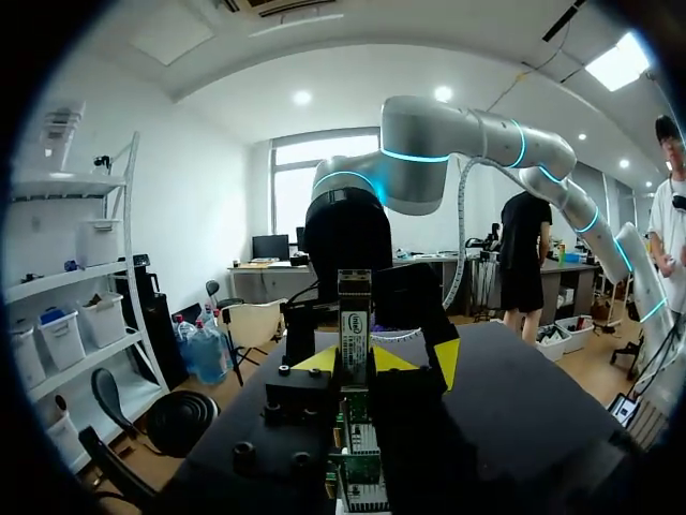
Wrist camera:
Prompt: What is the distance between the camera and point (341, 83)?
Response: around 1.73 meters

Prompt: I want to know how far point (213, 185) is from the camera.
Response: around 2.28 meters

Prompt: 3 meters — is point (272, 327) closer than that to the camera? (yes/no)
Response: yes

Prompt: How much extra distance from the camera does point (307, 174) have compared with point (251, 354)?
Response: around 1.39 meters

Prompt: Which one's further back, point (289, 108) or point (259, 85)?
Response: point (289, 108)

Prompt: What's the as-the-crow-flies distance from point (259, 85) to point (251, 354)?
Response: around 2.60 meters

